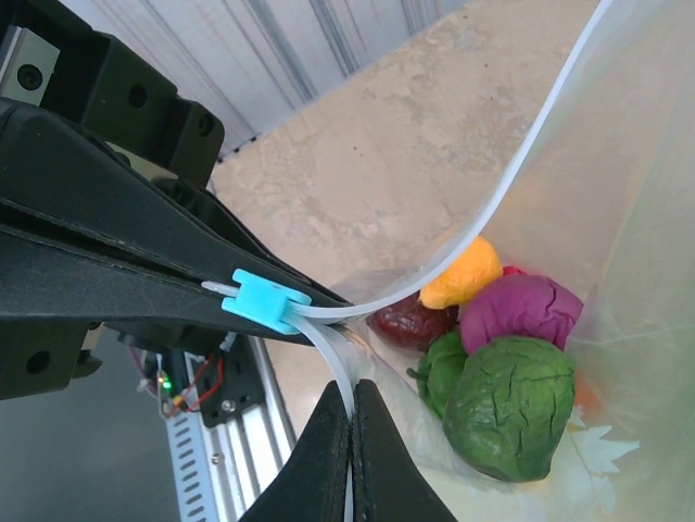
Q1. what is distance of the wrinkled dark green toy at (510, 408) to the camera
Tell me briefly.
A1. The camera is 20.2 cm from the wrinkled dark green toy at (510, 408).

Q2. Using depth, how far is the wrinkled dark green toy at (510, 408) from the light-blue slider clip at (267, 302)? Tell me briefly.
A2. Somewhere around 16.1 cm.

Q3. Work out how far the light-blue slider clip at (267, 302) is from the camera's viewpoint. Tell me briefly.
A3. It's 8.7 cm away.

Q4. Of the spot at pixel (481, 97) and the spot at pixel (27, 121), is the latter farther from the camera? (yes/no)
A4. no

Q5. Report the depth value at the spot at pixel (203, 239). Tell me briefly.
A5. The spot at pixel (203, 239) sits about 9.0 cm away.

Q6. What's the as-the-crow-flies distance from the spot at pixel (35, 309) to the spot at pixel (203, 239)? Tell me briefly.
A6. Looks like 3.6 cm.

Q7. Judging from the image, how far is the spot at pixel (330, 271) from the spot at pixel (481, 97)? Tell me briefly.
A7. Around 26.4 cm.

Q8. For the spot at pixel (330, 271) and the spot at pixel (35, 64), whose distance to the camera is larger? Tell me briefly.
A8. That's the spot at pixel (330, 271).

